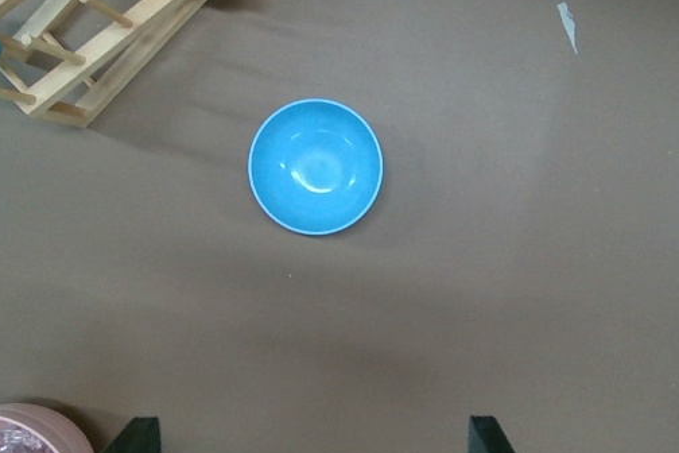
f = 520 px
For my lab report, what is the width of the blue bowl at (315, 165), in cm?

About 13.7cm.

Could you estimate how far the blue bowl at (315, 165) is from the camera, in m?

About 0.560m.

